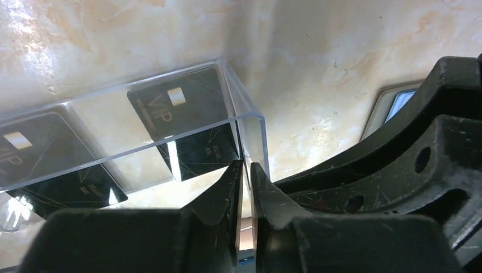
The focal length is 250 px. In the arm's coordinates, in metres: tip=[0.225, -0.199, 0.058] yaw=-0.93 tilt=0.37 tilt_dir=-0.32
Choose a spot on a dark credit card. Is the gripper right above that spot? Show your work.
Dark credit card: at (178, 104)
Going straight down, the gripper lands at: (235, 147)
Gap right in the picture ≈ -0.032 m
Gap up in the picture ≈ 0.028 m
Picture right, in the arm's axes = (cos(yaw), sin(yaw)) = (cos(-0.93), sin(-0.93)) = (0.598, -0.802)
Picture up, in the arm's axes = (-sin(yaw), cos(yaw)) = (0.802, 0.598)
Move = gap right × picture right + gap up × picture up = -0.032 × (0.598, -0.802) + 0.028 × (0.802, 0.598) = (0.003, 0.042) m
Goal = tip + move = (0.225, -0.199) + (0.003, 0.042) = (0.228, -0.157) m
Distance to move = √(0.003² + 0.042²) = 0.042 m
Lined up (within 0.02 m)? 0.042 ≥ 0.02, so no
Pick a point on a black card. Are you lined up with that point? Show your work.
Black card: at (42, 148)
Going straight down, the gripper lands at: (235, 147)
Gap right in the picture ≈ -0.116 m
Gap up in the picture ≈ 0.010 m
Picture right, in the arm's axes = (cos(yaw), sin(yaw)) = (cos(-0.93), sin(-0.93)) = (0.598, -0.802)
Picture up, in the arm's axes = (-sin(yaw), cos(yaw)) = (0.802, 0.598)
Move = gap right × picture right + gap up × picture up = -0.116 × (0.598, -0.802) + 0.010 × (0.802, 0.598) = (-0.061, 0.099) m
Goal = tip + move = (0.225, -0.199) + (-0.061, 0.099) = (0.164, -0.100) m
Distance to move = √((-0.061)² + 0.099²) = 0.116 m
Lined up (within 0.02 m)? 0.116 ≥ 0.02, so no
